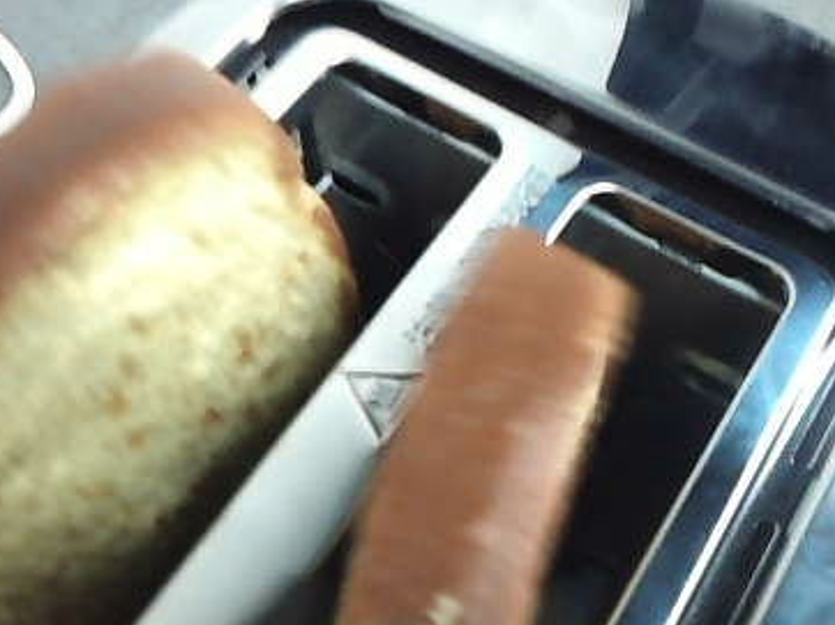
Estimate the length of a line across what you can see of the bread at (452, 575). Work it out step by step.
Real span ~ 1.7 cm
Opposite edges: (353, 547), (539, 601)
Span in pixels = sqrt((539 - 353)**2 + (601 - 547)**2) = 194 px
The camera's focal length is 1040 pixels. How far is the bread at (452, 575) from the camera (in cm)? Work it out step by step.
Distance from the camera = focal length * real span / span in pixels = 1040 * 1.7 / 194 = 9.1 cm
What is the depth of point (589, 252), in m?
0.178
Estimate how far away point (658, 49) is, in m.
0.189
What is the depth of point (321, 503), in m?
0.148
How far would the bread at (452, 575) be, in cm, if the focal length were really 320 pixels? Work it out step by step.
Distance from the camera = focal length * real span / span in pixels = 320 * 1.7 / 194 = 2.8 cm
